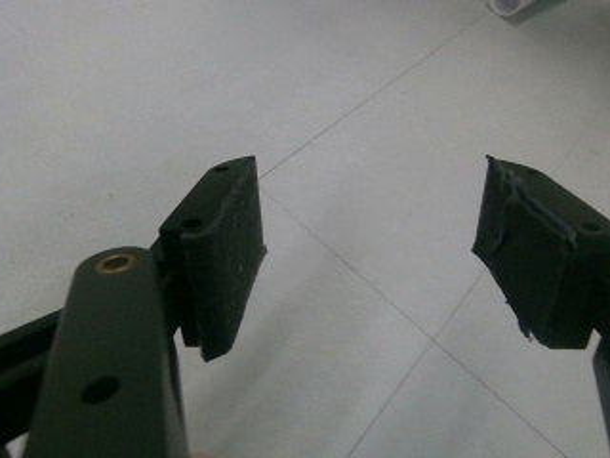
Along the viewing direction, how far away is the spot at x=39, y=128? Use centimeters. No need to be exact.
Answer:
17 centimeters
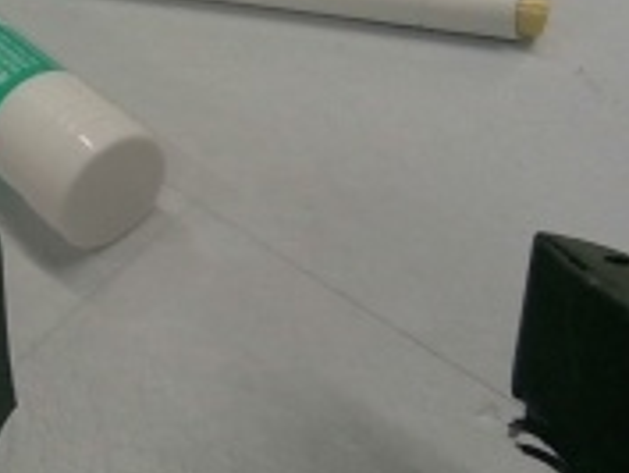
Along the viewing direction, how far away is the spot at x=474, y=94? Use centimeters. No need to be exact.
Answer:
19 centimeters
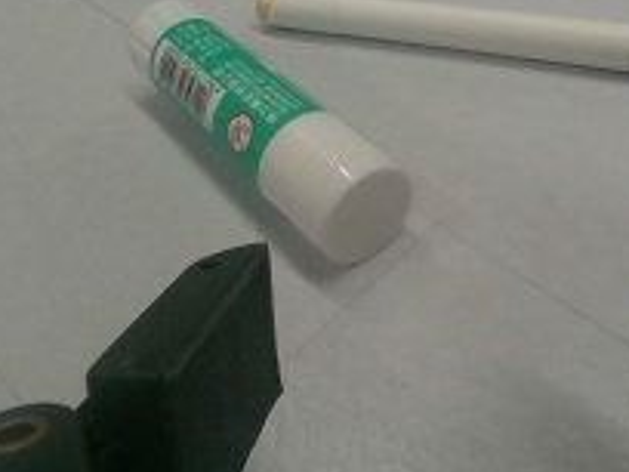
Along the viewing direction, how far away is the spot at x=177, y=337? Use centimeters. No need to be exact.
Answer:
7 centimeters
